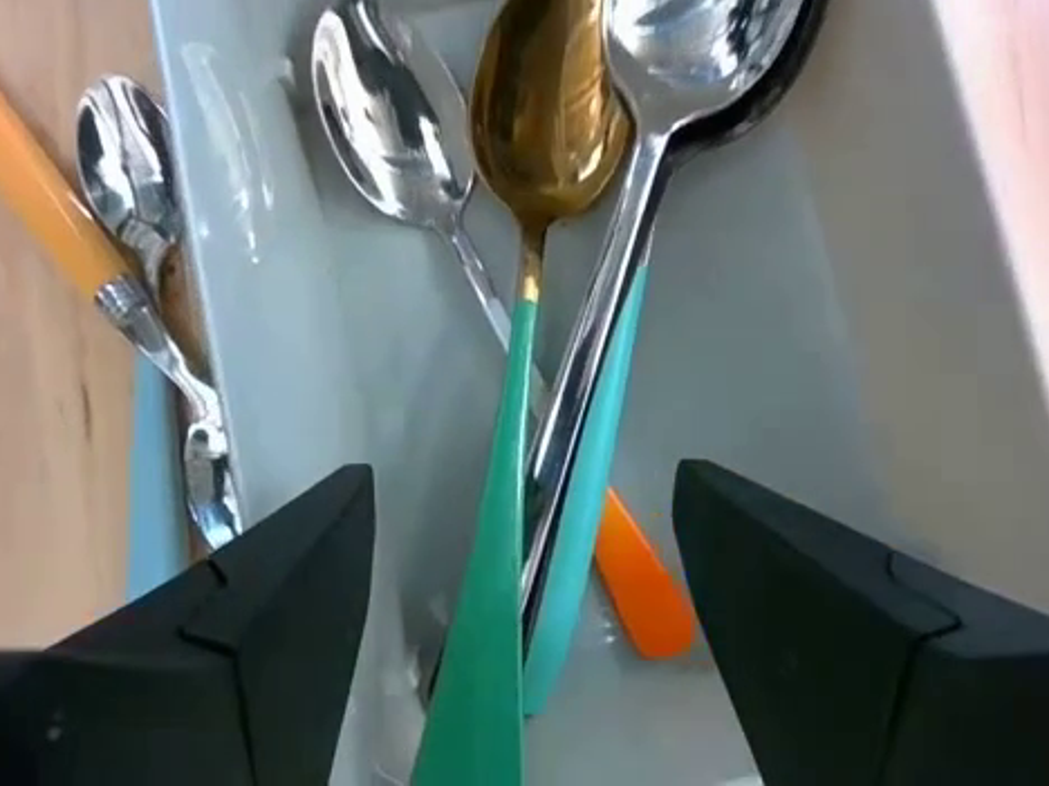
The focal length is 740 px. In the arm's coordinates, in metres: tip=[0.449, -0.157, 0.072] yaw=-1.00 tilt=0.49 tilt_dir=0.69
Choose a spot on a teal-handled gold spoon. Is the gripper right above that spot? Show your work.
Teal-handled gold spoon: at (532, 229)
Where the gripper would land: (534, 494)
Gap right in the image ~ 0.000 m
Gap up in the image ~ 0.062 m
Image right, in the arm's axes = (cos(yaw), sin(yaw)) = (cos(-1.00), sin(-1.00)) = (0.540, -0.841)
Image up, in the arm's axes = (-sin(yaw), cos(yaw)) = (0.841, 0.540)
Move = gap right * image right + gap up * image up = 0.000 * (0.540, -0.841) + 0.062 * (0.841, 0.540) = (0.052, 0.033) m
Target = tip + move = (0.449, -0.157) + (0.052, 0.033) = (0.501, -0.124) m
Length of the move = sqrt(0.052**2 + 0.033**2) = 0.062 m
Lined up (within 0.02 m)? 0.062 >= 0.02, so no
